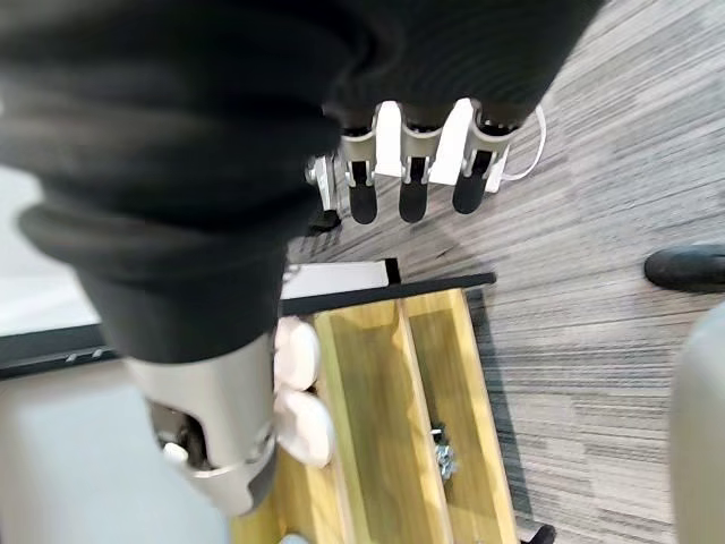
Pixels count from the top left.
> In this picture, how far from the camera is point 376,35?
5.5 centimeters
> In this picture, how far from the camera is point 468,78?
6.8 centimeters
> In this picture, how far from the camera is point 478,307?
79.9 centimeters
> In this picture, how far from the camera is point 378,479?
66.8 centimeters
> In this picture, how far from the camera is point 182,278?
4.9 centimeters
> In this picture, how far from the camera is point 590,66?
60.0 centimeters
